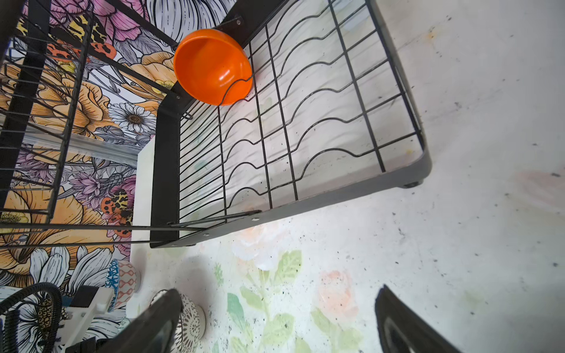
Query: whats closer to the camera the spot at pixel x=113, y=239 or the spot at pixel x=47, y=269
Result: spot at pixel x=47, y=269
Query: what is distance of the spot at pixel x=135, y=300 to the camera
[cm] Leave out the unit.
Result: 52.9
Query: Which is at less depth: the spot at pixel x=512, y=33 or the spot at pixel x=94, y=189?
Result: spot at pixel x=512, y=33
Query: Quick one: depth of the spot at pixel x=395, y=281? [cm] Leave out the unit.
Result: 17.1
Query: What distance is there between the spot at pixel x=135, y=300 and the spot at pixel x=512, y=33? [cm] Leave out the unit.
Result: 77.9
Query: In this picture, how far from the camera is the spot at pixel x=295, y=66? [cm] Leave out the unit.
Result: 25.8
